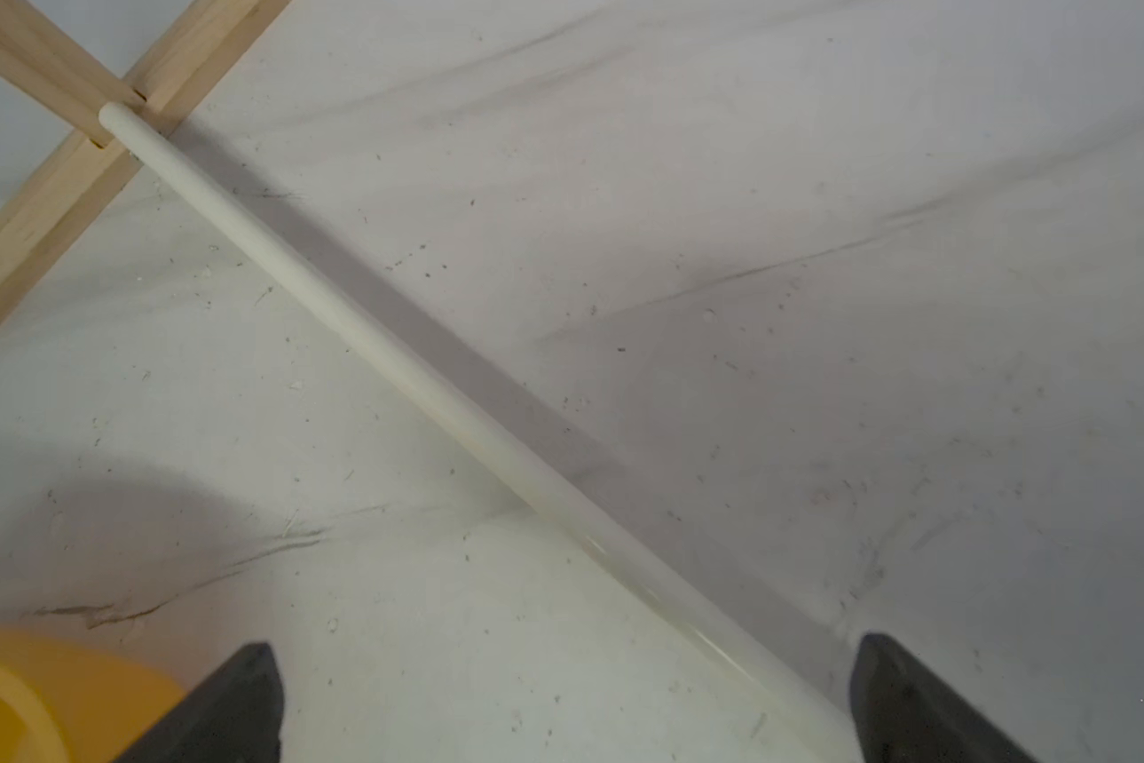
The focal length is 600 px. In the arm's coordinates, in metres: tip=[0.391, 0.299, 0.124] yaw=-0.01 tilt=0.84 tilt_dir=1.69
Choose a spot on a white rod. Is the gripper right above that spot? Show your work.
White rod: pixel (209, 197)
Where the gripper would land: (608, 626)
Offset right in the image ≈ -0.155 m
Offset up in the image ≈ 0.146 m
Image right, in the arm's axes = (cos(yaw), sin(yaw)) = (cos(-0.01), sin(-0.01)) = (1.000, -0.010)
Image up, in the arm's axes = (-sin(yaw), cos(yaw)) = (0.010, 1.000)
Move = offset right × image right + offset up × image up = -0.155 × (1.000, -0.010) + 0.146 × (0.010, 1.000) = (-0.154, 0.148) m
Target = tip + move = (0.391, 0.299) + (-0.154, 0.148) = (0.237, 0.447) m
Distance to move = √((-0.154)² + 0.148²) = 0.214 m
Lined up (within 0.02 m)? 0.214 ≥ 0.02, so no
